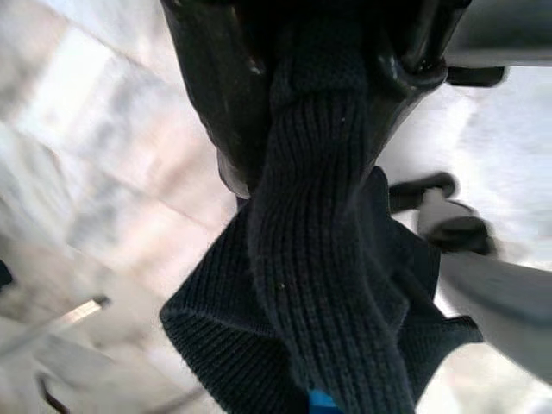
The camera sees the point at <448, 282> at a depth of 14 in.
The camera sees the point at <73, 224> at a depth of 36 in.
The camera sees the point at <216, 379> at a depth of 3 in.
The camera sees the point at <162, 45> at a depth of 29 in.
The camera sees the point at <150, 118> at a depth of 31 in.
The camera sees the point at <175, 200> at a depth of 33 in.
